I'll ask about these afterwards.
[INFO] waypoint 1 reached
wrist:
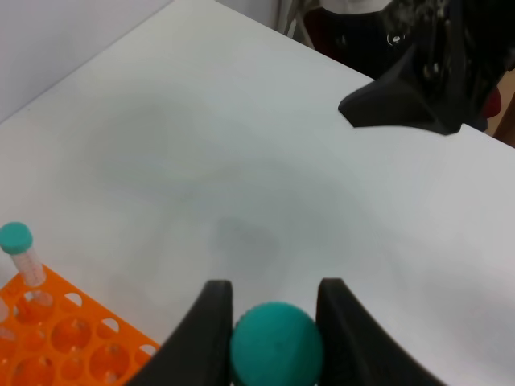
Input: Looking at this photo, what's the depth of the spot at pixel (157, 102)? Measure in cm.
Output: 56 cm
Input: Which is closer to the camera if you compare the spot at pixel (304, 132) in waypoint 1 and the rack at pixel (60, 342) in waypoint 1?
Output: the rack at pixel (60, 342) in waypoint 1
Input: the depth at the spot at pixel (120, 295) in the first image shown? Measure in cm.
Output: 41 cm
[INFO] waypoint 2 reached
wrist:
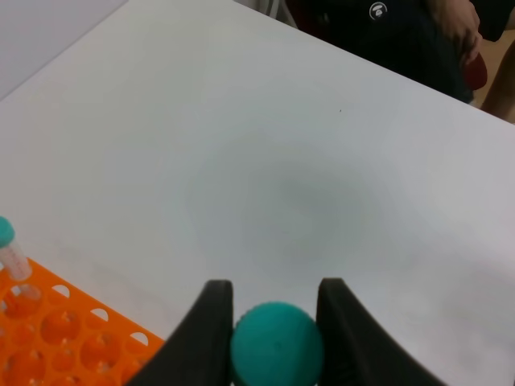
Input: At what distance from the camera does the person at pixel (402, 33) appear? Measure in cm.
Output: 96 cm
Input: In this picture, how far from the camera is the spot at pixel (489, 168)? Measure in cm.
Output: 54 cm
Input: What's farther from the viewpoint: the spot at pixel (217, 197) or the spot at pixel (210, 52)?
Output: the spot at pixel (210, 52)
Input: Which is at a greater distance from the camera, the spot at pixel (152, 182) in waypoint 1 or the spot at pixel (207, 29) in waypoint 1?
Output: the spot at pixel (207, 29) in waypoint 1
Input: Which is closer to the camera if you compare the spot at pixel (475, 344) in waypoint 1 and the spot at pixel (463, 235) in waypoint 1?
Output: the spot at pixel (475, 344) in waypoint 1
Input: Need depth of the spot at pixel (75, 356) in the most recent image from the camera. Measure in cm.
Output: 36 cm
